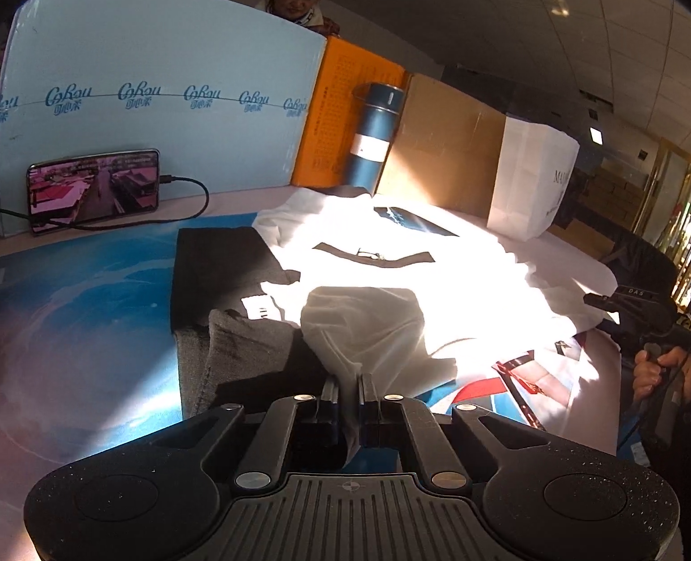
What is the distance between the spot at pixel (111, 246) and the spot at pixel (163, 194), measured point to point?
1. 9.4 inches
2. 5.3 inches
3. 29.7 inches
4. 16.7 inches
2
Is the distance from the camera to the spot at pixel (111, 246) greater than the distance to the spot at pixel (529, 78)?
1. No
2. Yes
1
Which is closer to the camera if you compare the spot at pixel (547, 328) and the spot at pixel (482, 88)?
1. the spot at pixel (547, 328)
2. the spot at pixel (482, 88)
1
I want to know how far the spot at pixel (477, 419) is from the camera.
1. 14.2 inches
2. 3.2 inches
3. 5.3 inches
4. 8.7 inches
2
Please tell me whether the spot at pixel (163, 194) or the spot at pixel (366, 132) is farther from the camera.
1. the spot at pixel (163, 194)
2. the spot at pixel (366, 132)
2
Determine the distance from the spot at pixel (482, 88) to the spot at pixel (529, 78).
1. 42.6 inches
2. 153.7 inches
3. 81.0 inches
1
